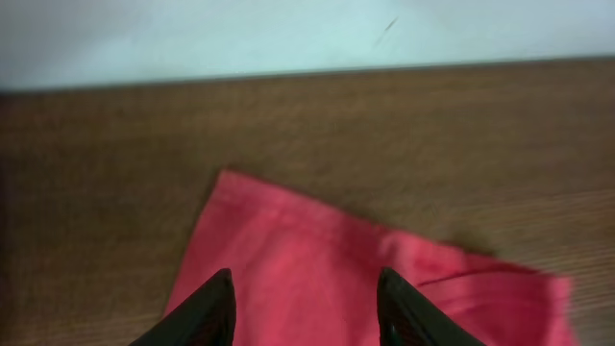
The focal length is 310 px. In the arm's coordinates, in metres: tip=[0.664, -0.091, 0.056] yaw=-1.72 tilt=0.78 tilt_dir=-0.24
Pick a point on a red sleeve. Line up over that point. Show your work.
Red sleeve: pixel (317, 259)
Spot straight below the gripper: (295, 281)
Error right in the picture ≈ 0.011 m
Error up in the picture ≈ 0.010 m
Picture right, in the arm's axes = (cos(yaw), sin(yaw)) = (cos(-1.72), sin(-1.72)) = (-0.149, -0.989)
Picture up, in the arm's axes = (-sin(yaw), cos(yaw)) = (0.989, -0.149)
Move = error right × picture right + error up × picture up = 0.011 × (-0.149, -0.989) + 0.010 × (0.989, -0.149) = (0.008, -0.012) m
New position = tip + move = (0.664, -0.091) + (0.008, -0.012) = (0.672, -0.103) m
Length of the move = √(0.008² + (-0.012)²) = 0.014 m
Lined up before the move (within 0.02 m)? 0.014 < 0.02, so yes
